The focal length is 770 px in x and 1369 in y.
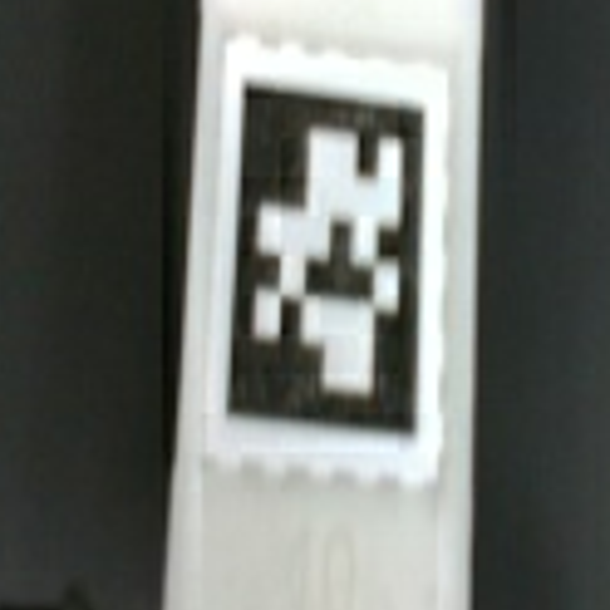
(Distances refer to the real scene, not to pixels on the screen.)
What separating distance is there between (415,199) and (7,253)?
61 mm

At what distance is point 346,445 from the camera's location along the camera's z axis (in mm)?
80

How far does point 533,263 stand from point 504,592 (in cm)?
2.7

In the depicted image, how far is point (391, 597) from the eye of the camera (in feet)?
0.257

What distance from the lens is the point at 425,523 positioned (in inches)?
3.12

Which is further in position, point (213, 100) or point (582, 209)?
point (582, 209)

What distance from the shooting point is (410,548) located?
0.079m

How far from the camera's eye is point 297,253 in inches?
3.21

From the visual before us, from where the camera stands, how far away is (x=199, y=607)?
79 millimetres

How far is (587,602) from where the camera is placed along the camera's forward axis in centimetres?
10.8

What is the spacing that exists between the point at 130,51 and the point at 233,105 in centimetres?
3.7

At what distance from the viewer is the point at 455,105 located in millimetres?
83

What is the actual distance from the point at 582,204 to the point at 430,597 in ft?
0.165

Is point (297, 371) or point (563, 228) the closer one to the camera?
point (297, 371)

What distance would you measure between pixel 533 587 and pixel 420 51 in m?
0.049

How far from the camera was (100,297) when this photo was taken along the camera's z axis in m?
0.111

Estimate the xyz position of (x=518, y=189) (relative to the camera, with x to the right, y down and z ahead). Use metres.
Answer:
(0.032, -0.010, 0.112)

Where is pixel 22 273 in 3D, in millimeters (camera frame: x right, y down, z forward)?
(-39, -3, 112)

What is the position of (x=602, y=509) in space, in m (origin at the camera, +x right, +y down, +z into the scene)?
(0.042, 0.016, 0.109)

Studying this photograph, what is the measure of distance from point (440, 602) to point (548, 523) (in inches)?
1.43

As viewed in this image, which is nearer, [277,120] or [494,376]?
[277,120]
